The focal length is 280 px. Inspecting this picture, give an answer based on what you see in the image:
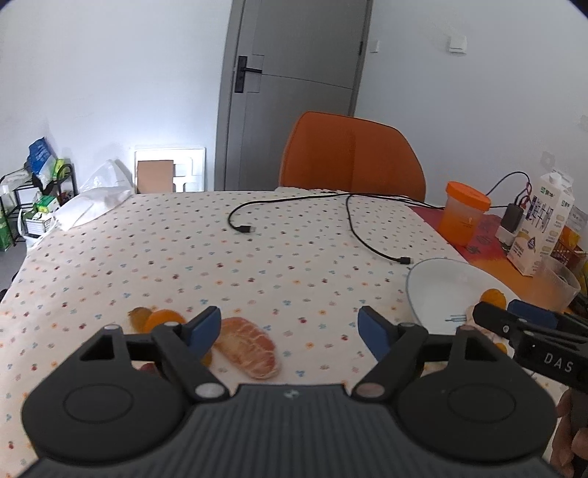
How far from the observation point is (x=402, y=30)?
1.064m

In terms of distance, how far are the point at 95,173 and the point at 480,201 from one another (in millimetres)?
1732

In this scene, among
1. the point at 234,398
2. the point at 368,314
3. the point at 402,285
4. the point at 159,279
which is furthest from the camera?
the point at 402,285

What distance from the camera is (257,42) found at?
1.281 m

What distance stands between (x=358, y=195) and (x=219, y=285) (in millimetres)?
425

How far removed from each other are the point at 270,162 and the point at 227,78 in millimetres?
619

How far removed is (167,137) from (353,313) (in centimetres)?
162.7

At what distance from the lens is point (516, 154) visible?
2.160 ft

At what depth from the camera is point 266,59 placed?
135.7 cm

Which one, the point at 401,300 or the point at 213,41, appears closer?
the point at 401,300

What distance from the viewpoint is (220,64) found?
4.339 feet

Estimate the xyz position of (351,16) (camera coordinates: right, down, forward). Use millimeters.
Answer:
(390, -1494, 1287)

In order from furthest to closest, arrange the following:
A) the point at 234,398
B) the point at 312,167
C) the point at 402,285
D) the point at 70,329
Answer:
the point at 312,167
the point at 402,285
the point at 70,329
the point at 234,398

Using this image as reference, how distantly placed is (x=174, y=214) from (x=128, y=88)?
4.695 feet

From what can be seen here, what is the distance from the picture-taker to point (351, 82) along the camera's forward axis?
1559 mm

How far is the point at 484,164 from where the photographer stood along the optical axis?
2.662ft

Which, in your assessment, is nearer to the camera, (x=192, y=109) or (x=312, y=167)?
(x=312, y=167)

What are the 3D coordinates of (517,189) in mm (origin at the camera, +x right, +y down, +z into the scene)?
(771, -190, 681)

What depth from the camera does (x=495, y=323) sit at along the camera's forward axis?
16.1cm

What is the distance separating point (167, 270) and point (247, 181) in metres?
1.529

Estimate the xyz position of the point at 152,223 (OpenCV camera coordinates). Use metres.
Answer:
(-0.217, -0.034, 0.390)

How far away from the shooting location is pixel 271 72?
1411 millimetres

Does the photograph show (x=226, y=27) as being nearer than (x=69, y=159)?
Yes
